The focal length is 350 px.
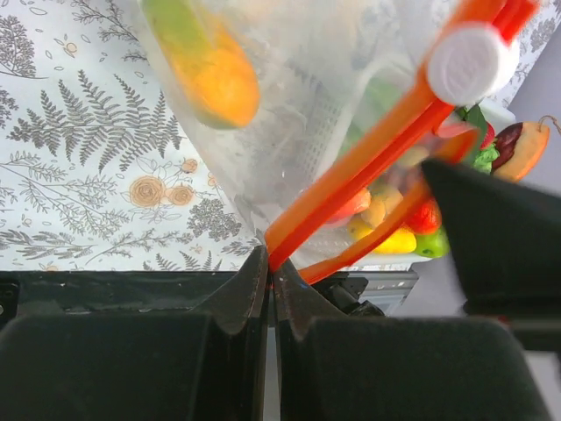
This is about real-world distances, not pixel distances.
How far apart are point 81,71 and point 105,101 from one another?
0.032 m

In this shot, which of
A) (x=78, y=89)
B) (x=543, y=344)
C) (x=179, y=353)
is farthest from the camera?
(x=78, y=89)

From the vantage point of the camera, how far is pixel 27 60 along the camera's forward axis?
28.7 centimetres

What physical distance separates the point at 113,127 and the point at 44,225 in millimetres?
129

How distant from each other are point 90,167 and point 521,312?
1.233 ft

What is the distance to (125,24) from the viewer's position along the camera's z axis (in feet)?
1.009

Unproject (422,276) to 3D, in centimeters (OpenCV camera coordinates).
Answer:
(36.6, 15.5, 84.5)

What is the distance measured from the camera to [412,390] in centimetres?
2.9

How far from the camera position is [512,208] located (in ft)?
0.555

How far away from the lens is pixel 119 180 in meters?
0.375

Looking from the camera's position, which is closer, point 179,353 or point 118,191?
point 179,353

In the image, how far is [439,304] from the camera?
0.804 metres

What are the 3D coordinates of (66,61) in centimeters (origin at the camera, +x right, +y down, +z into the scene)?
(-18.3, -13.4, 30.0)

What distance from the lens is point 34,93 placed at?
300 mm

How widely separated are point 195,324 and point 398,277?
0.844 meters

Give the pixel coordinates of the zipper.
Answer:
(351, 178)

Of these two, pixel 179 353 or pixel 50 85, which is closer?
pixel 179 353

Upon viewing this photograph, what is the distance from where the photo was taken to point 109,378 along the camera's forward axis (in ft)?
0.098
